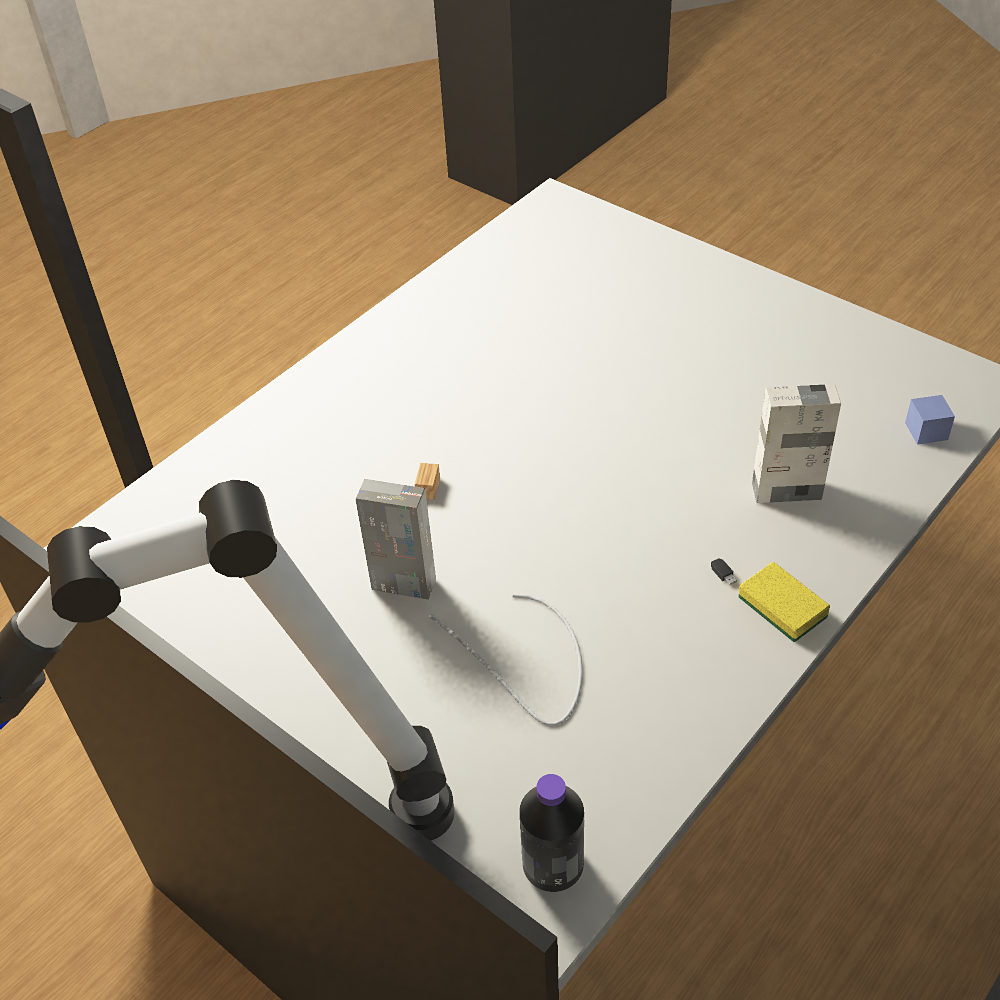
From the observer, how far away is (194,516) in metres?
1.079

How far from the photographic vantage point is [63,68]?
13.569 ft

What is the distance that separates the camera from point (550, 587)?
171.7cm

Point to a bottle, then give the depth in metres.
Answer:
[552, 834], 1.336 metres

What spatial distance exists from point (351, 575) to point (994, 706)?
5.006ft

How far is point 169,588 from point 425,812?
1.712ft

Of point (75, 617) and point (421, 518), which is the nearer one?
point (75, 617)

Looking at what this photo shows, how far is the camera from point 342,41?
442.1 centimetres

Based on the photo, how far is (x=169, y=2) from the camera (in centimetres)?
415.2

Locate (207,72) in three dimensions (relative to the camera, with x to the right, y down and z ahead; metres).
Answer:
(-0.987, -1.442, 4.351)

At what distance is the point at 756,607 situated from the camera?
65.64 inches

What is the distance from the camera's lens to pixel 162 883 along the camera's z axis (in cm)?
235.9

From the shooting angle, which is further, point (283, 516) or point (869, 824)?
point (869, 824)

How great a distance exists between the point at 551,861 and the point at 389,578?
476mm

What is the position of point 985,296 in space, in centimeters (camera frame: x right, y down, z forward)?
(132.8, -55.6, 352.8)

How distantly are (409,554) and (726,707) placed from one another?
0.440 meters

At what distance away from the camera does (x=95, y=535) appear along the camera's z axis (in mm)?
1102

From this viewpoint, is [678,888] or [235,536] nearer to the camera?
[235,536]
